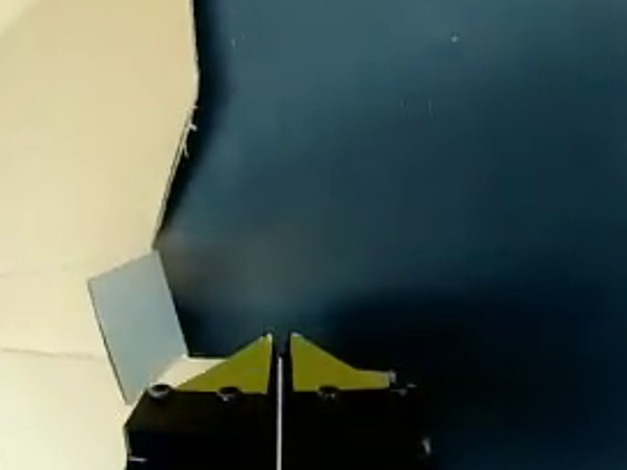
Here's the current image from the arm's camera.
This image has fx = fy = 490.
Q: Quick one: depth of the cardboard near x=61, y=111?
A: Roughly 18.4 centimetres
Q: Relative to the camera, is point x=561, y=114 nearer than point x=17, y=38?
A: Yes
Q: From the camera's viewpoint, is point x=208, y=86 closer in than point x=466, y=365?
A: No
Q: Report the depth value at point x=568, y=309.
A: Roughly 10.6 centimetres
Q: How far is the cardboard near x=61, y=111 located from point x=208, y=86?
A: Roughly 8.2 centimetres
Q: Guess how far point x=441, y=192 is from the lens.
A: Roughly 11.9 centimetres
